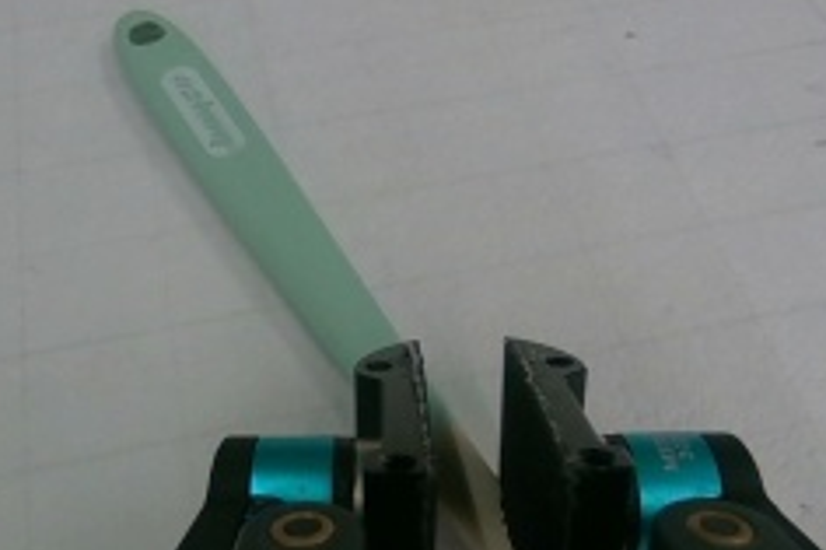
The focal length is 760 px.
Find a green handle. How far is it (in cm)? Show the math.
Position in the image: (201, 117)
Opposite edges: (219, 207), (282, 162)
Size in the image = √((282 − 219)² + (207 − 162)²) = 77 px
Real size ≈ 1.4 cm
Distance = focal length × real size / size in the image = 760 × 1.4 / 77 = 13.8 cm
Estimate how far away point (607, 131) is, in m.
0.15
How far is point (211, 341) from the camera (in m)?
0.12
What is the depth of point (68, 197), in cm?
13.6
